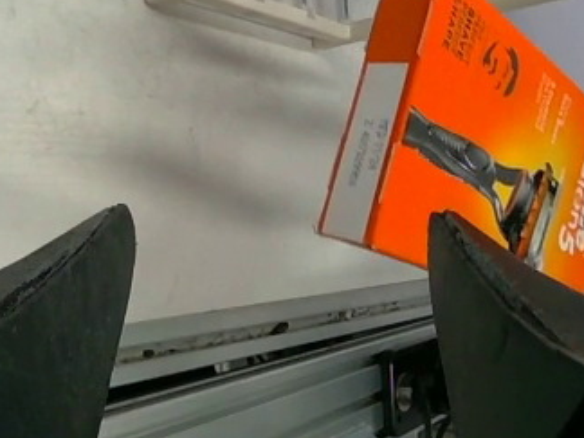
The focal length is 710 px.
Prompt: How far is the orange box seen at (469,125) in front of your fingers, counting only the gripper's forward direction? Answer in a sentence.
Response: The orange box lies ahead of the gripper tips, along the gripper axis, by 3 inches.

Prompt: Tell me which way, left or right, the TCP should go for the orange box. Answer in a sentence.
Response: To reach the orange box, the hand has to go right.

